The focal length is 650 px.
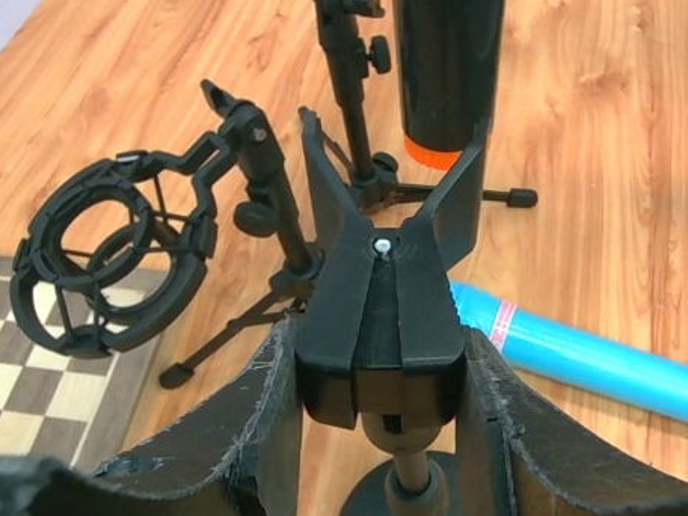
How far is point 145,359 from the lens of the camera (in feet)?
1.425

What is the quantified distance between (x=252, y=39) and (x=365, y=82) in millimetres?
133

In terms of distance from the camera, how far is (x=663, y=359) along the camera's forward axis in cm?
37.3

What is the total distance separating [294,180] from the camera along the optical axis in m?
0.533

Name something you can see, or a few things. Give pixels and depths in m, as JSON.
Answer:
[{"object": "black spring clip", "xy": [379, 287], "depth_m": 0.140}]

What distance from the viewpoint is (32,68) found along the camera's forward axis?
664 millimetres

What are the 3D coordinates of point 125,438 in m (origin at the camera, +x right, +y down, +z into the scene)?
(-0.133, 0.111, 0.409)

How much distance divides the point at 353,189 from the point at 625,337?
0.210 metres

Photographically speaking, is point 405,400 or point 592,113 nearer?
point 405,400

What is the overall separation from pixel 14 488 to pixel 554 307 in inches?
17.00

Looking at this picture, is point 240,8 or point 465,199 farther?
point 240,8

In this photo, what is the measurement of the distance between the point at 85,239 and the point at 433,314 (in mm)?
458

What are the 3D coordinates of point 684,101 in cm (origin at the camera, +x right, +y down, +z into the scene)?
(28.1, -12.9, 51.7)

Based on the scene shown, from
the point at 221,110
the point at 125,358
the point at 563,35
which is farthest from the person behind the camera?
the point at 563,35

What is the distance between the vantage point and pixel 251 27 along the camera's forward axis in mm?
651

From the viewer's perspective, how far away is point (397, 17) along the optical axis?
19.8 centimetres

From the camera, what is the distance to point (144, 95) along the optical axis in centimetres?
61.7

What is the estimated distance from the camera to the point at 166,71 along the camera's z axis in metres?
0.631
